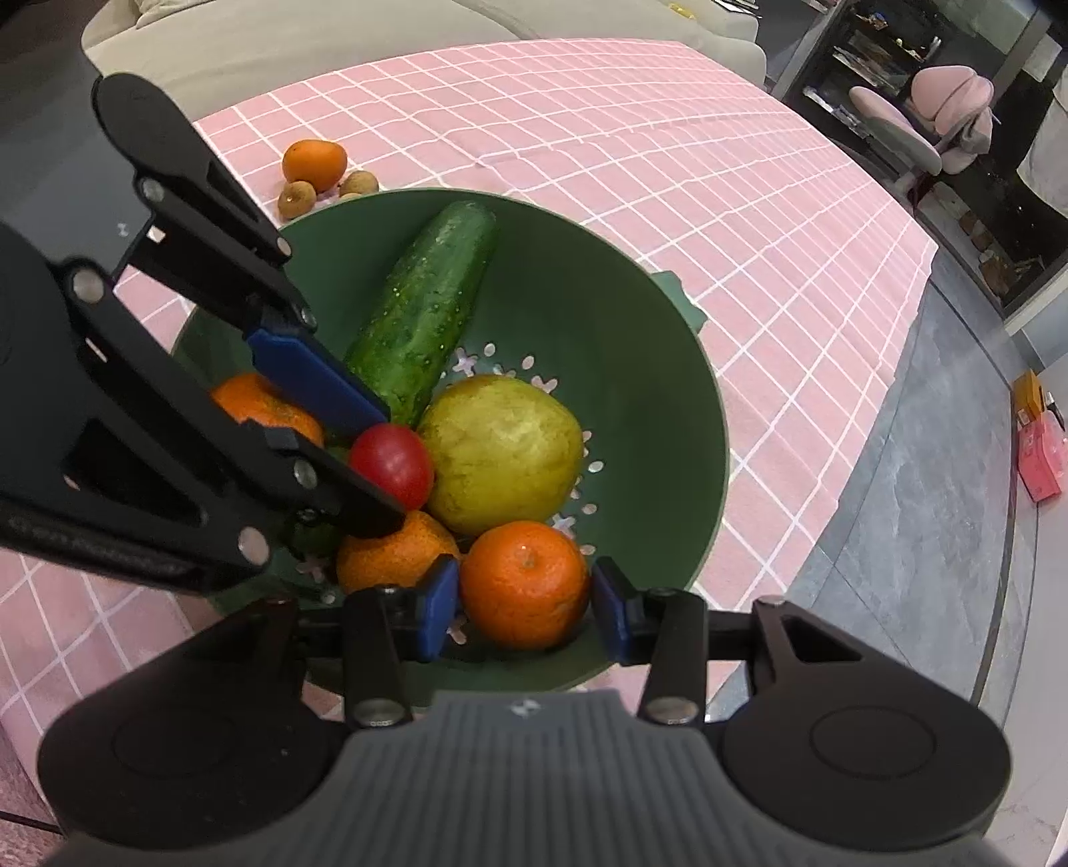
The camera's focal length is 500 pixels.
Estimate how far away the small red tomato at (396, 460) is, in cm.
15.7
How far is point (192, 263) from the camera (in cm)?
9.8
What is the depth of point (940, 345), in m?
1.196
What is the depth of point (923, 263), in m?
0.500
